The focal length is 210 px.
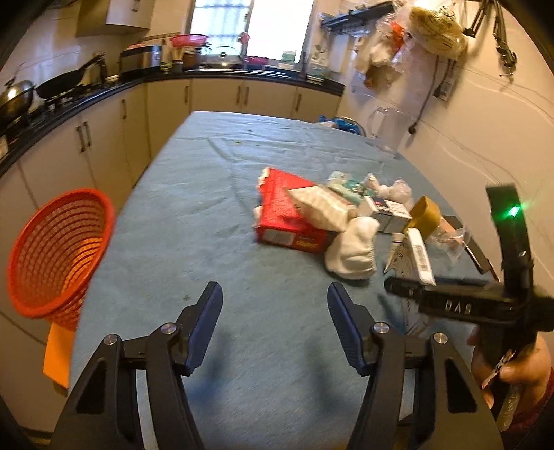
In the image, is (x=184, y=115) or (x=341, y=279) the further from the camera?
(x=184, y=115)

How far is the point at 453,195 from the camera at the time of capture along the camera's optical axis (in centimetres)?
52.9

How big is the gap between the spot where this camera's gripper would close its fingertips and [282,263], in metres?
0.08

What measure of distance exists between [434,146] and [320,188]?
0.72 m

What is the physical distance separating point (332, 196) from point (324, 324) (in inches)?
4.85

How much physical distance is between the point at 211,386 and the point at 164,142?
5.591ft

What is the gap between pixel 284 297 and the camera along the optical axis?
0.603 ft

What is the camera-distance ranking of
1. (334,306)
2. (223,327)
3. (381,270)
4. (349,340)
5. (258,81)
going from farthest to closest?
(258,81), (381,270), (223,327), (334,306), (349,340)

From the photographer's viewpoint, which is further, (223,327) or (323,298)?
(323,298)

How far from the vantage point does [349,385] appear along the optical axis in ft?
0.43

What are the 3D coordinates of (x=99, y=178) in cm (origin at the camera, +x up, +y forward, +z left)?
(26.7, 79.5, 91.0)

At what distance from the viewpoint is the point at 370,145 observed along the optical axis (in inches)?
23.28

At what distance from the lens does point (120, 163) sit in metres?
1.00

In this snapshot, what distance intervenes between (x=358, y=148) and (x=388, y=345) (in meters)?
0.58

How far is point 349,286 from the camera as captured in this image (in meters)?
0.21

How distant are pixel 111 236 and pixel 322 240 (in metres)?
0.23

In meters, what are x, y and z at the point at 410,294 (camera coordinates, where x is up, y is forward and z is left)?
(-0.055, 0.151, -0.116)

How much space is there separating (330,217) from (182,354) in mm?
163

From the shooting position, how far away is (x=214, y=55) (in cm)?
134.5

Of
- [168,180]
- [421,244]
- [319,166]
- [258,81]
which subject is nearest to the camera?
[421,244]

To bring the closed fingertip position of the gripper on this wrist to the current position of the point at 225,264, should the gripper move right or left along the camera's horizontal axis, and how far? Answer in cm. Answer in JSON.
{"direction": "left", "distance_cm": 4.7}

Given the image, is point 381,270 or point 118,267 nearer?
point 118,267

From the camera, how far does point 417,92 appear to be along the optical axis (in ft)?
1.98

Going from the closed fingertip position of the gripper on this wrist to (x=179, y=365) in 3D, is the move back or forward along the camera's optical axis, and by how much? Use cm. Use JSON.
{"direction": "back", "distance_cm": 7.0}

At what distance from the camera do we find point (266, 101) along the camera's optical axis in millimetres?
1290

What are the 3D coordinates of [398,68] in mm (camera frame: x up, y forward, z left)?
(641, 548, -484)

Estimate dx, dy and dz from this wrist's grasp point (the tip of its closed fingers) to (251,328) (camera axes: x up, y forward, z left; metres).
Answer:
(-0.044, 0.027, 0.019)
